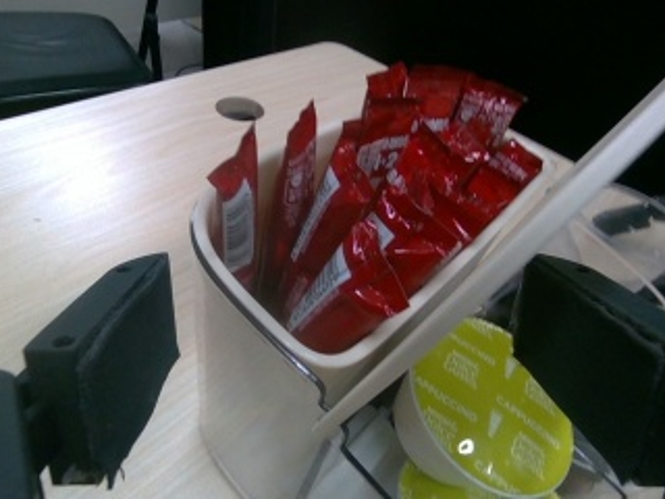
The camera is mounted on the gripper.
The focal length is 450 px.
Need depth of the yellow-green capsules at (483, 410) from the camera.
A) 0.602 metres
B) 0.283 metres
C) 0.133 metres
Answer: C) 0.133 metres
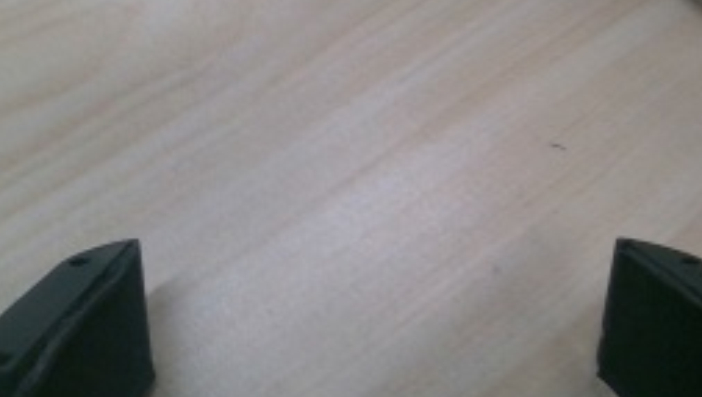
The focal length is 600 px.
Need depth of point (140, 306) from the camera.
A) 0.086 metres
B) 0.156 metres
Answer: A) 0.086 metres
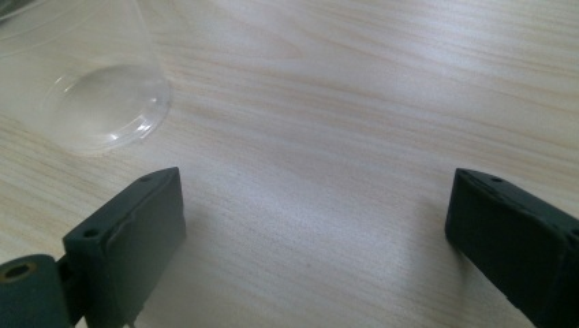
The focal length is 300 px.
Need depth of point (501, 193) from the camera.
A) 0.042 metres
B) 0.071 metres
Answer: B) 0.071 metres
